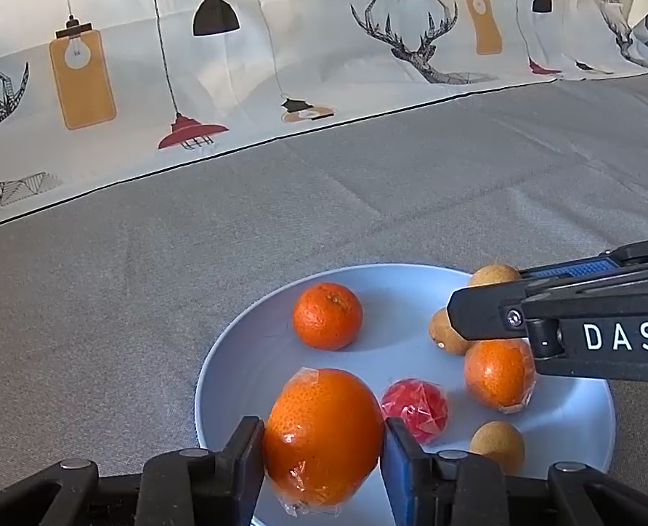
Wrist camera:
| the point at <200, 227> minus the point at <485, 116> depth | -21 cm |
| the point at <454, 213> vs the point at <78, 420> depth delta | 18 cm |
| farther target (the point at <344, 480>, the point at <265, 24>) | the point at <265, 24> |
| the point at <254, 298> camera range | 35 cm |
